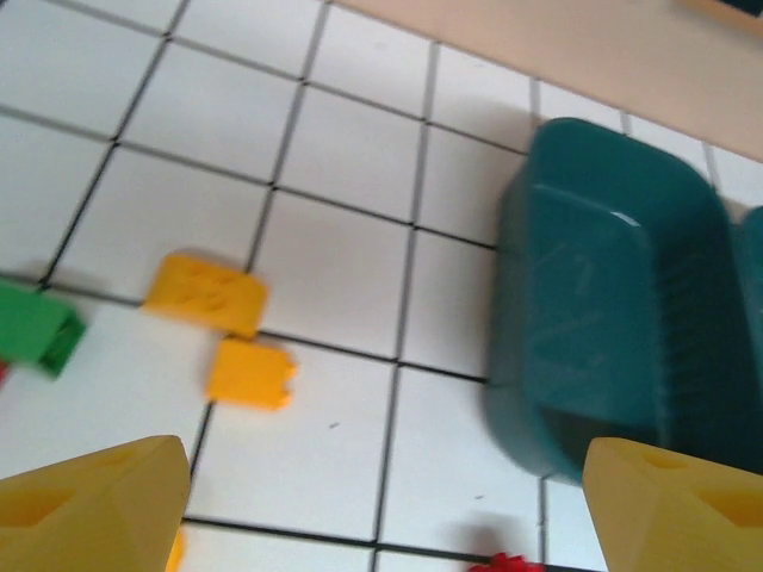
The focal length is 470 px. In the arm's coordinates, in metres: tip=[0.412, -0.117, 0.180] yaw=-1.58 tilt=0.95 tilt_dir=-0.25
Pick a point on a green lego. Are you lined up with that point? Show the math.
Green lego: at (41, 328)
Where the gripper would land, going straight down: (279, 493)
Offset right in the image ~ -0.118 m
Offset up in the image ~ 0.066 m
Image right, in the arm's axes = (cos(yaw), sin(yaw)) = (cos(-1.58), sin(-1.58)) = (-0.009, -1.000)
Image up, in the arm's axes = (-sin(yaw), cos(yaw)) = (1.000, -0.009)
Move = offset right * image right + offset up * image up = -0.118 * (-0.009, -1.000) + 0.066 * (1.000, -0.009) = (0.067, 0.117) m
New position = tip + move = (0.412, -0.117) + (0.067, 0.117) = (0.479, 0.000) m
Distance to move = sqrt(0.067**2 + 0.117**2) = 0.135 m
Lined up (within 0.02 m)? 0.135 >= 0.02, so no
